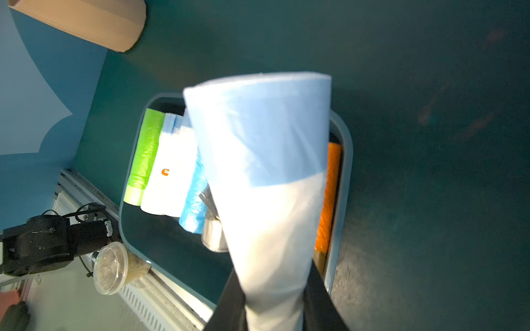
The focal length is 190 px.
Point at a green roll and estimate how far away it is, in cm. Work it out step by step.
Location: (153, 117)
Endpoints: (134, 155), (154, 160)
Apparent size = sqrt((154 - 134)^2 + (160 - 155)^2) = 21 px
Actual size ≈ 3.5 cm
Distance = focal length * actual size / apparent size = 190 * 3.5 / 21 = 31.7 cm
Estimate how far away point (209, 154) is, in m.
0.062
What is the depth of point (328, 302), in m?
0.063
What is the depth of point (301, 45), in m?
0.298
